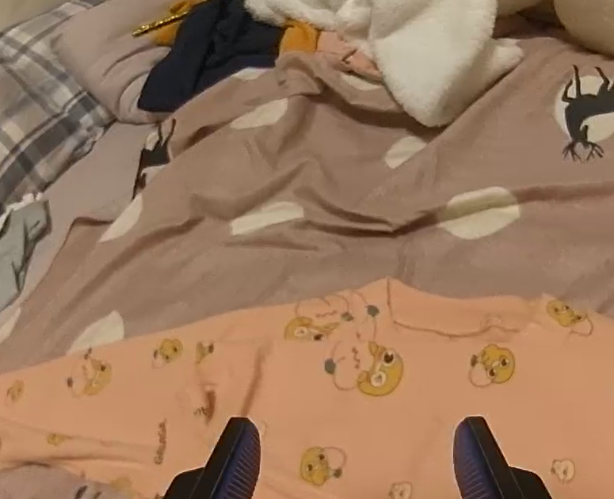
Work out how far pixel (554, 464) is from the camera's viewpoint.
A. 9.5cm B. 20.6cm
B
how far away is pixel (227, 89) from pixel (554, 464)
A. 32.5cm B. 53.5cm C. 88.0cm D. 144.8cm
B
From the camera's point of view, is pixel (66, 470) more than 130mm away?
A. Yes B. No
A
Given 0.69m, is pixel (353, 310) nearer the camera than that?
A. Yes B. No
A
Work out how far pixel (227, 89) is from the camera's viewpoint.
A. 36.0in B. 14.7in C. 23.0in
C
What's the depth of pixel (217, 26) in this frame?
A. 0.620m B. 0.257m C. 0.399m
A
